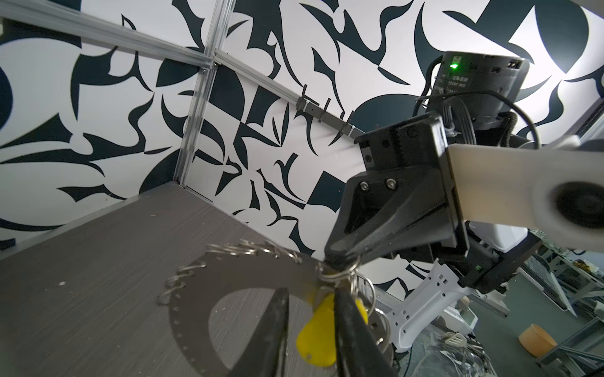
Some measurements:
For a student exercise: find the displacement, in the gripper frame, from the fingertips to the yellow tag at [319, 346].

It needs 0.5 centimeters to the right, 2.2 centimeters down and 0.5 centimeters back.

